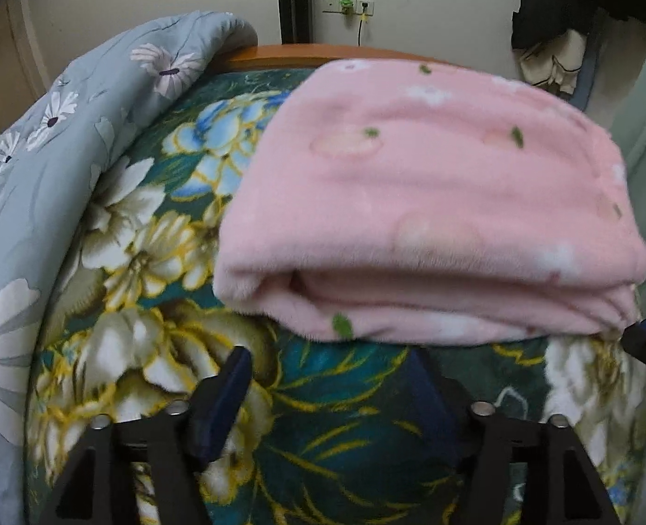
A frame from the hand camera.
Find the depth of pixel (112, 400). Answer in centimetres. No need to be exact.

14 cm.

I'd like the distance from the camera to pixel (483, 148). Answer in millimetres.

143 mm.

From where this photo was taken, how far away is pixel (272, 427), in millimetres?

138 mm.

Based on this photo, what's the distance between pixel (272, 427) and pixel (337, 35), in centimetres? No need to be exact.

159 cm.

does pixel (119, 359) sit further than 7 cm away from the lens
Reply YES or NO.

YES.

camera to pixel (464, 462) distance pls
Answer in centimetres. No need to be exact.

6 cm.

